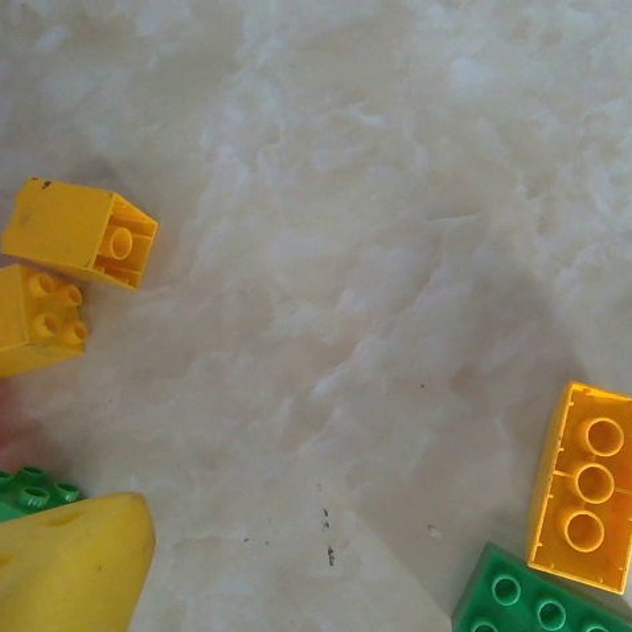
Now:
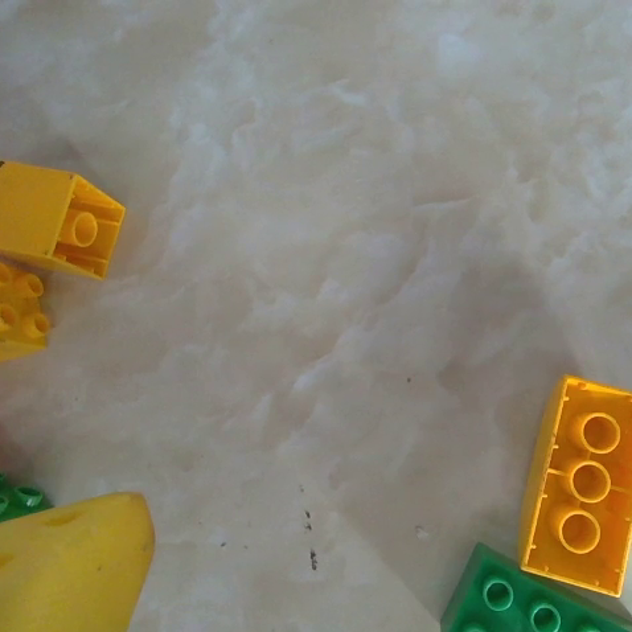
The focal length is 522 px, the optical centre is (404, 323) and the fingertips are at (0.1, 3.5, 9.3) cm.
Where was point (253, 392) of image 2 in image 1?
[275, 395]
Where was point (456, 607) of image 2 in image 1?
[466, 602]
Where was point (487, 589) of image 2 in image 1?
[495, 584]
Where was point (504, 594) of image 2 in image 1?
[511, 589]
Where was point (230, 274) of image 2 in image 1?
[254, 285]
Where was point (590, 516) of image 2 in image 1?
[594, 516]
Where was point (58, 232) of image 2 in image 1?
[98, 246]
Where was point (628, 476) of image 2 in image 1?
[631, 478]
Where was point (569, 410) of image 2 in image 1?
[574, 415]
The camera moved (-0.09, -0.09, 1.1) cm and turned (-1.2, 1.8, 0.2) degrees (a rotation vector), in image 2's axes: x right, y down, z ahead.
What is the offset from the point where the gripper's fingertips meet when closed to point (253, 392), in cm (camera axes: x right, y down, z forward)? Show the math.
Match in image 1: (275, 395)
Lens distortion: small
Without the rotation = (275, 395) rotated by (1.2, -1.8, -0.2) degrees = (258, 385)
Disparity in y = 385 - 392 = -7 px, too small to triangulate
Estimated depth ≈ 19.8 cm
Right of the camera = (x - centre x) * depth / focal length = (253 - 404) * 19.8 / 522 = -5.7 cm
Down from the camera = (y - centre y) * depth / focal length = (392 - 323) * 19.8 / 522 = 2.6 cm
From the fingertips = (right, down, depth) - fingertips = (-5.7, 2.6, 19.8) - (0.1, 3.5, 9.3) = (-5.8, -0.9, 10.5) cm
Would closing now pinch that exact spot? no
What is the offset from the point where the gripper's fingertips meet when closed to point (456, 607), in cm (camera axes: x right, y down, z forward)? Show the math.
Match in image 1: (466, 602)
Lens distortion: small
Without the rotation = (466, 602) rotated by (1.2, -1.8, -0.2) degrees = (450, 587)
Disparity in y = 587 - 607 = -20 px
Pixels from centre = 587 - 323 = 264 px
Depth = (focal length * move down - pixels from centre * move ahead) / disparity = (522 * (-0.09) - 264 * 1.1) / (-20) = (-46.98 - 290.4) / (-20) = -337.38 / (-20) = 16.9 cm
Right of the camera = (x - centre x) * depth / focal length = (456 - 404) * 16.9 / 522 = 1.7 cm
Down from the camera = (y - centre y) * depth / focal length = (607 - 323) * 16.9 / 522 = 9.2 cm
From the fingertips = (right, down, depth) - fingertips = (1.7, 9.2, 16.9) - (0.1, 3.5, 9.3) = (1.6, 5.7, 7.6) cm
Would closing now pinch that exact spot? no
